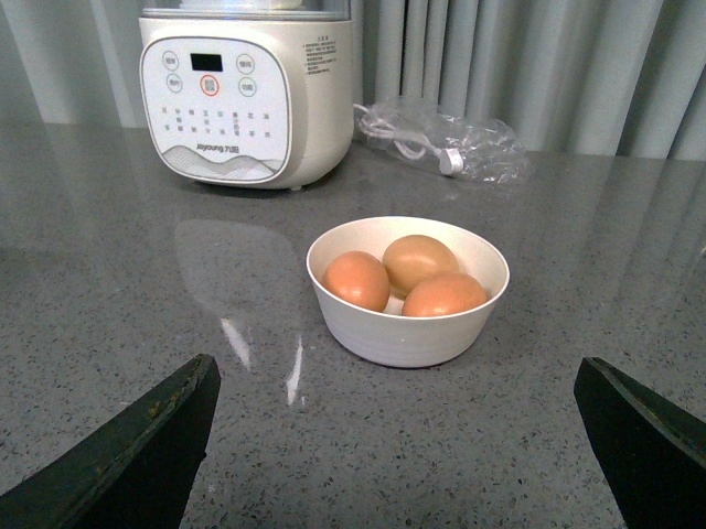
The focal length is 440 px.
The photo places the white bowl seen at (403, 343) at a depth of 9.1 inches.
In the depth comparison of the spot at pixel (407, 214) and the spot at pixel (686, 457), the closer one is the spot at pixel (686, 457).
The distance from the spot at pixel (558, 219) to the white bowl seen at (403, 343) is 11.4 inches.
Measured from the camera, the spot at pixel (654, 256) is 14.8 inches away.
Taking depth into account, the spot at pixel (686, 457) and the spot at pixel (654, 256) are 14.6 inches apart.
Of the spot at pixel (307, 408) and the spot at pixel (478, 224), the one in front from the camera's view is the spot at pixel (307, 408).
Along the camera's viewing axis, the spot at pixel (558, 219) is 17.3 inches out.
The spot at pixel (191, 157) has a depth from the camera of 17.3 inches.
